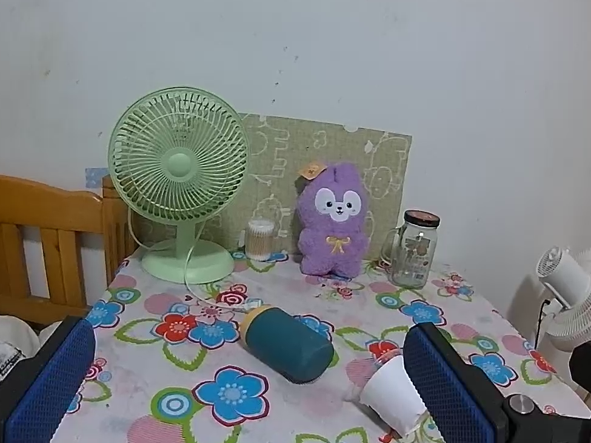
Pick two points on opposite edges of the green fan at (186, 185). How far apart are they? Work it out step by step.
Actual span ≈ 19.9 cm
Endpoints: (111, 175), (236, 192)
Span in the image = sqrt((236 - 111)^2 + (192 - 175)^2) = 126 px
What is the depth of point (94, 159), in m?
0.747
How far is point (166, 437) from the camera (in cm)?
31.1
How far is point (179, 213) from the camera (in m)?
0.575
